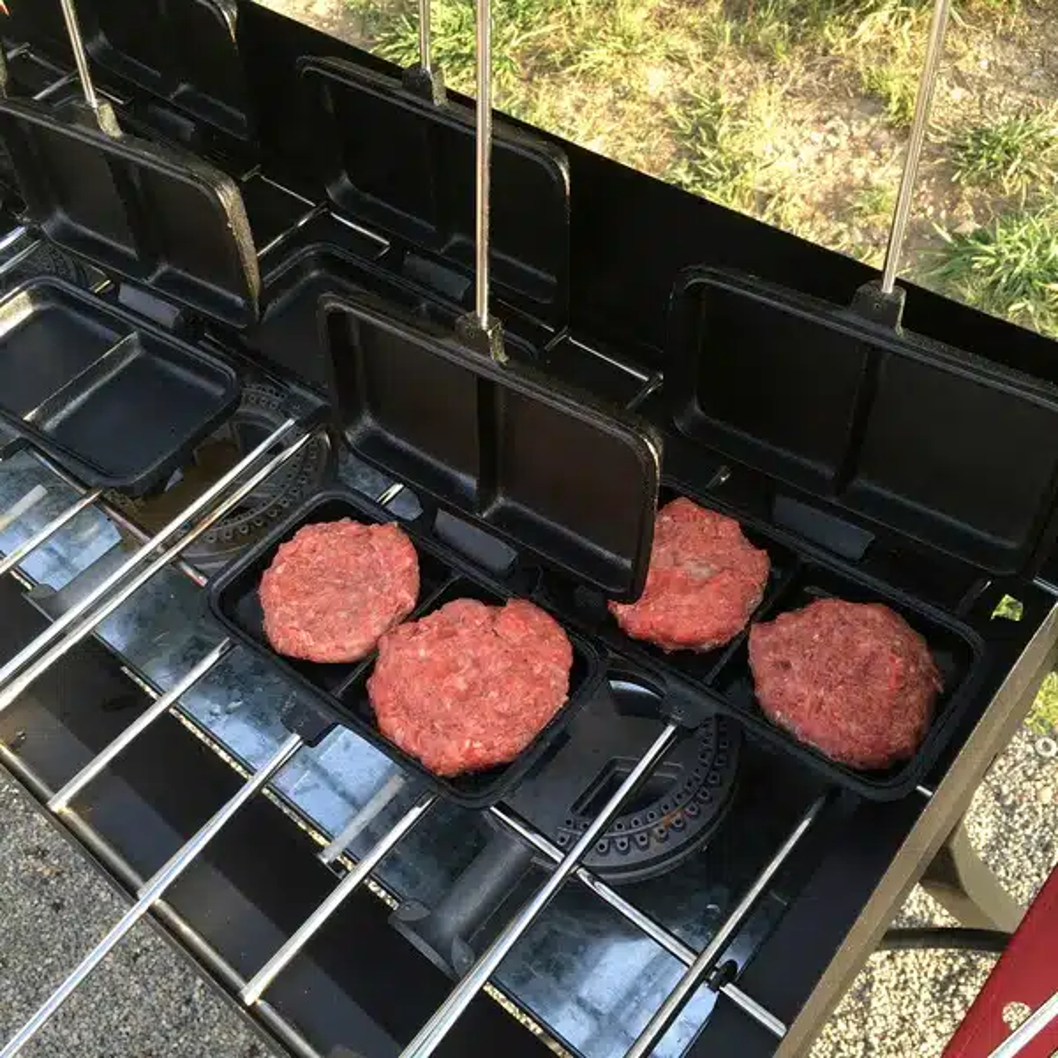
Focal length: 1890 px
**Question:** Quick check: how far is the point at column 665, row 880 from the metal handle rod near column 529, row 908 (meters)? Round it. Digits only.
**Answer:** 0.10

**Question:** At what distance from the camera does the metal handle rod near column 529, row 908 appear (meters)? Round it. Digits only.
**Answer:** 0.91

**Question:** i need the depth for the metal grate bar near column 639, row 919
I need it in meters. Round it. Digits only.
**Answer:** 0.96

